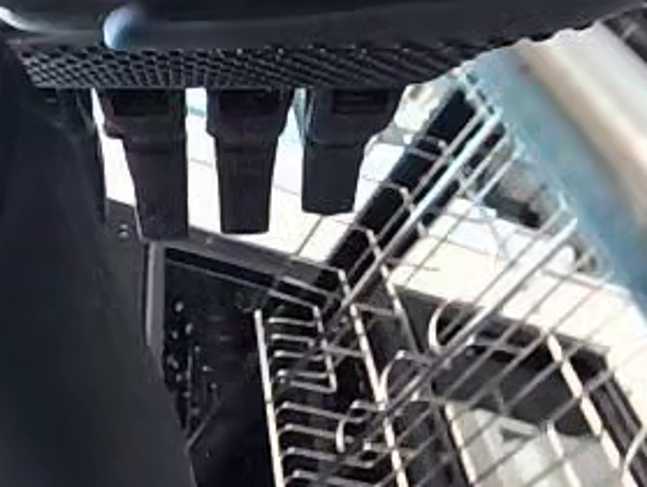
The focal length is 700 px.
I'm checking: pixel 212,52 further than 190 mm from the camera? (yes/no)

no

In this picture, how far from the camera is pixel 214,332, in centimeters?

52.4 cm

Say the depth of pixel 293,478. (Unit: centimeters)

46.9 cm

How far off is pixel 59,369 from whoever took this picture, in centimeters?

6.3 cm

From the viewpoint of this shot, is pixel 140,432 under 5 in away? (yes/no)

yes

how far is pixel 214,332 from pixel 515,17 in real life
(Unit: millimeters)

476 mm

